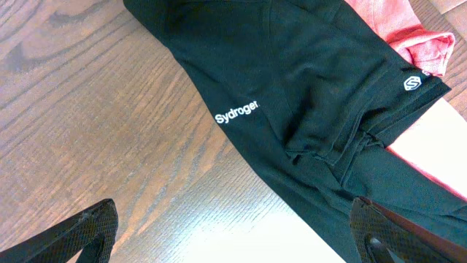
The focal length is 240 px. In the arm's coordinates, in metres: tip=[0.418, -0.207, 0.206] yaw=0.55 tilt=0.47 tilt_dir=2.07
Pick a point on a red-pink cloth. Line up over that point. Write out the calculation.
Red-pink cloth: pixel (430, 145)
Going straight down, the gripper lands at: (227, 164)
Gap right in the image ≈ 0.262 m
Gap up in the image ≈ 0.026 m
Image right, in the arm's axes = (cos(yaw), sin(yaw)) = (cos(0.55), sin(0.55)) = (0.853, 0.523)
Image up, in the arm's axes = (-sin(yaw), cos(yaw)) = (-0.523, 0.853)
Move = gap right × image right + gap up × image up = 0.262 × (0.853, 0.523) + 0.026 × (-0.523, 0.853) = (0.210, 0.159) m
Goal = tip + move = (0.418, -0.207) + (0.210, 0.159) = (0.628, -0.048) m
Length of the move = √(0.210² + 0.159²) = 0.263 m
Lined up to begin with (within 0.02 m)? 0.263 ≥ 0.02, so no
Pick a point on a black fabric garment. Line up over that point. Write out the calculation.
Black fabric garment: pixel (315, 95)
Going straight down, the gripper lands at: (227, 164)
Gap right in the image ≈ 0.107 m
Gap up in the image ≈ 0.087 m
Image right, in the arm's axes = (cos(yaw), sin(yaw)) = (cos(0.55), sin(0.55)) = (0.853, 0.523)
Image up, in the arm's axes = (-sin(yaw), cos(yaw)) = (-0.523, 0.853)
Move = gap right × image right + gap up × image up = 0.107 × (0.853, 0.523) + 0.087 × (-0.523, 0.853) = (0.046, 0.130) m
Goal = tip + move = (0.418, -0.207) + (0.046, 0.130) = (0.464, -0.077) m
Length of the move = √(0.046² + 0.130²) = 0.138 m
Lined up to begin with (within 0.02 m)? 0.138 ≥ 0.02, so no
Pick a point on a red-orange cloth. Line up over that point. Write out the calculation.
Red-orange cloth: pixel (424, 47)
Going straight down, the gripper lands at: (227, 164)
Gap right in the image ≈ 0.240 m
Gap up in the image ≈ 0.147 m
Image right, in the arm's axes = (cos(yaw), sin(yaw)) = (cos(0.55), sin(0.55)) = (0.853, 0.523)
Image up, in the arm's axes = (-sin(yaw), cos(yaw)) = (-0.523, 0.853)
Move = gap right × image right + gap up × image up = 0.240 × (0.853, 0.523) + 0.147 × (-0.523, 0.853) = (0.128, 0.251) m
Goal = tip + move = (0.418, -0.207) + (0.128, 0.251) = (0.546, 0.044) m
Length of the move = √(0.128² + 0.251²) = 0.282 m
Lined up to begin with (within 0.02 m)? 0.282 ≥ 0.02, so no
